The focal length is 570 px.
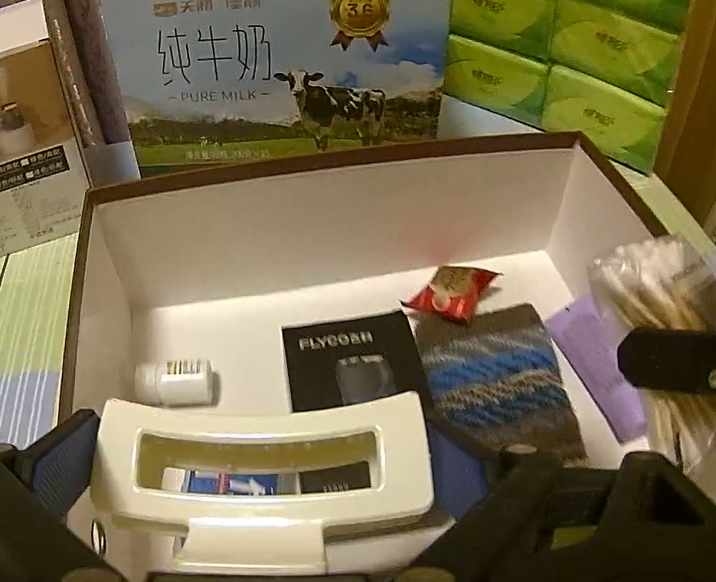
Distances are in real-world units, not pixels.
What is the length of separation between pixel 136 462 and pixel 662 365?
148mm

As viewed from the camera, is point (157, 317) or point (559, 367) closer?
point (559, 367)

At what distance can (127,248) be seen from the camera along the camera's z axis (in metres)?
0.352

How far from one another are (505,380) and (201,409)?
19.2 cm

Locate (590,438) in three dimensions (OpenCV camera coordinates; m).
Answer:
(0.155, 0.095, 0.345)

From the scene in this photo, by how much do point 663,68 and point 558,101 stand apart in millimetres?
126

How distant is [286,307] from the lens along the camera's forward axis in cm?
41.0

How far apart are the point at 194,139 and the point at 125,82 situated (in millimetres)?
79

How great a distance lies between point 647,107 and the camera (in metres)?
0.494

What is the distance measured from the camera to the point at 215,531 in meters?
0.118

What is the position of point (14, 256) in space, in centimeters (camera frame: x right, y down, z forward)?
(-29.4, -3.0, 42.9)

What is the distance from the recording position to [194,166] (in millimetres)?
487

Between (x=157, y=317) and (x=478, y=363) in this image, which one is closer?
(x=478, y=363)

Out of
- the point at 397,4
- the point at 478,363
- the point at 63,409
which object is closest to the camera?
the point at 63,409

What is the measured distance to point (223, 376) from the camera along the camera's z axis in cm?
36.7

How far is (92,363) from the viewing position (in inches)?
10.56

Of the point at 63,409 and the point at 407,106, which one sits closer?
the point at 63,409

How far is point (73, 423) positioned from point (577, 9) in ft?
1.766

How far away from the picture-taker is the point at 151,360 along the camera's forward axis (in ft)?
1.219

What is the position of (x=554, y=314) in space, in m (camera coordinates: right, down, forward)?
(0.146, 0.018, 0.406)

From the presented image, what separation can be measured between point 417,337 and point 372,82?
0.690 ft

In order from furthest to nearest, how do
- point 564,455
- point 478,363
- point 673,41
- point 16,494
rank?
1. point 673,41
2. point 478,363
3. point 564,455
4. point 16,494

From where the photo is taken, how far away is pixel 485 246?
0.438m
